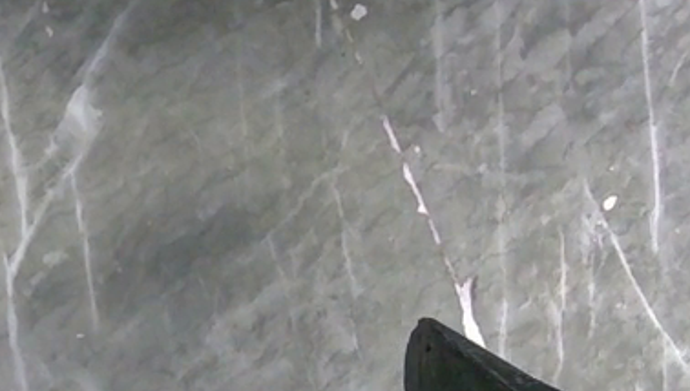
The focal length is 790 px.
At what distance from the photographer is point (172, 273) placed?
296mm

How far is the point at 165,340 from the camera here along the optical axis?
0.961ft

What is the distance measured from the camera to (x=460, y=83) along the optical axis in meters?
0.35

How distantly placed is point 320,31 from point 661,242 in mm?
186

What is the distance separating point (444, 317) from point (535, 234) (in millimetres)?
56

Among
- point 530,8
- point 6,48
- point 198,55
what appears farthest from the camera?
point 530,8

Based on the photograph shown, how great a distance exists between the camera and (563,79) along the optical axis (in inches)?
14.57

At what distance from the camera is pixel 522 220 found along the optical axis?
0.36 m

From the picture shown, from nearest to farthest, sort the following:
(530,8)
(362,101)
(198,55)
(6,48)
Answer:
1. (6,48)
2. (198,55)
3. (362,101)
4. (530,8)

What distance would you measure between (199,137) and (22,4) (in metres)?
0.08

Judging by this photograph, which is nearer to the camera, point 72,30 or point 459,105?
point 72,30

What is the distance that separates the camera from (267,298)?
0.31 meters

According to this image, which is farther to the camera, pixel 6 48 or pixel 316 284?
pixel 316 284

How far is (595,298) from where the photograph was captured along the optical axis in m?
0.37

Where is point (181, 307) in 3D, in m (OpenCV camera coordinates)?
(-0.063, 0.043, 0.296)

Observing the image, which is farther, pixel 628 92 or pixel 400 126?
pixel 628 92

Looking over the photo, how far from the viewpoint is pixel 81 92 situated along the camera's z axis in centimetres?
28.7

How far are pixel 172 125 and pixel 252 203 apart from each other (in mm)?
44

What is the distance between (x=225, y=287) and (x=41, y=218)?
75mm

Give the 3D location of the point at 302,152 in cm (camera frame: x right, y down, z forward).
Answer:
(-1.8, -1.7, 32.0)

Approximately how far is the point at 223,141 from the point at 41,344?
0.10 meters

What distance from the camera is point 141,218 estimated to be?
0.29 metres

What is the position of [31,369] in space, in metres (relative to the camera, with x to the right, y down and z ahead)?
(-0.115, 0.064, 0.273)
